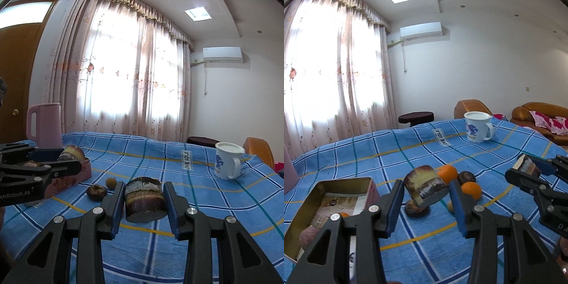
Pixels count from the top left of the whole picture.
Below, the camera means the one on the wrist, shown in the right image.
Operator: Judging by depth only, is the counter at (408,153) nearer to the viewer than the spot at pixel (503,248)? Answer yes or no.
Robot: no
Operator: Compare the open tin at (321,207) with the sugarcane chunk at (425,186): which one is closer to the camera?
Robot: the sugarcane chunk
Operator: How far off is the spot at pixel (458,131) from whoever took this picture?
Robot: about 51.9 cm
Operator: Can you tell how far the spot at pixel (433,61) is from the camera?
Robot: about 221.1 cm
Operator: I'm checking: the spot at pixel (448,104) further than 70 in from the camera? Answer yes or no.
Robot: yes
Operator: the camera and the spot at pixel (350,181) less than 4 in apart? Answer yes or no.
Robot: no
